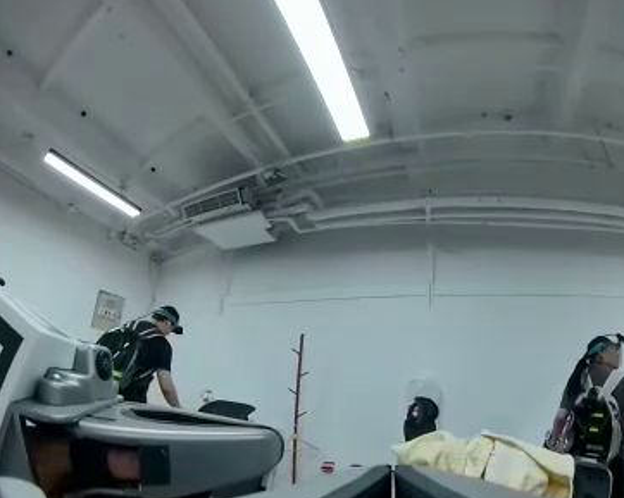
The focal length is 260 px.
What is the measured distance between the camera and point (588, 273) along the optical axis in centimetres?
154.3

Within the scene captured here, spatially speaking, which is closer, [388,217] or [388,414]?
[388,414]

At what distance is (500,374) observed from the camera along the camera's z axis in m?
1.54

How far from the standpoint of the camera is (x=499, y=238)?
2133 mm

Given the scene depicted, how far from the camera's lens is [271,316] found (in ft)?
9.42

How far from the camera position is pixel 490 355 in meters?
1.66

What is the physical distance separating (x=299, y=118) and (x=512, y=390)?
3102 mm

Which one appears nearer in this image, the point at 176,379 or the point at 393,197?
the point at 393,197

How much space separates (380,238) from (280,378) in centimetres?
176.3

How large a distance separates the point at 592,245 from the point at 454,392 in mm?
2045

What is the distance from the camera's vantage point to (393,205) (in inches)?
84.76

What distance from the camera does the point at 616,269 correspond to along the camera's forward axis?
1.41m

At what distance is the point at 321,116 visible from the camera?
251.7cm

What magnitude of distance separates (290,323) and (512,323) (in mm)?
2179

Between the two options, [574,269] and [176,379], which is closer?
[574,269]

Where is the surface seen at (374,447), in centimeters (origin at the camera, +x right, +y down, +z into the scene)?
(43.9, 164.7, 173.0)

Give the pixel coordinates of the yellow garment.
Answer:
(505,464)

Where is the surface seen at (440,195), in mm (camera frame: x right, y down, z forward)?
(1129, -545, 2255)
